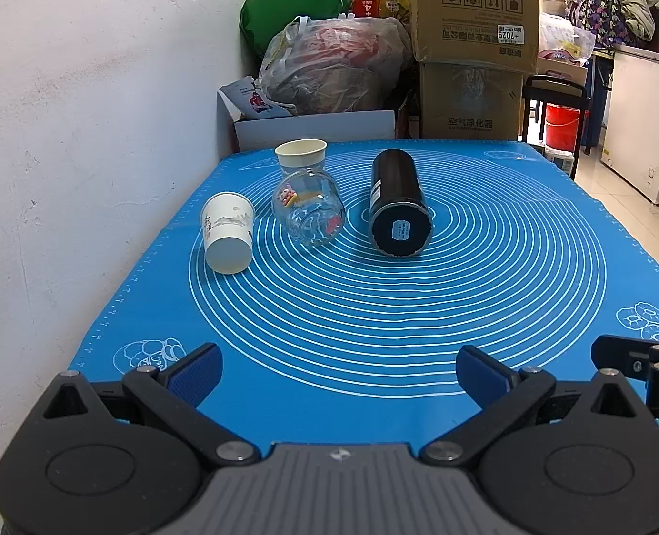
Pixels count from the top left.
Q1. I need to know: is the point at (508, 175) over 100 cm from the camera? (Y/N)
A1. N

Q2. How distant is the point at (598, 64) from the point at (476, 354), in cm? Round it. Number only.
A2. 264

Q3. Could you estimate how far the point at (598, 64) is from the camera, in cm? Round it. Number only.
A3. 155

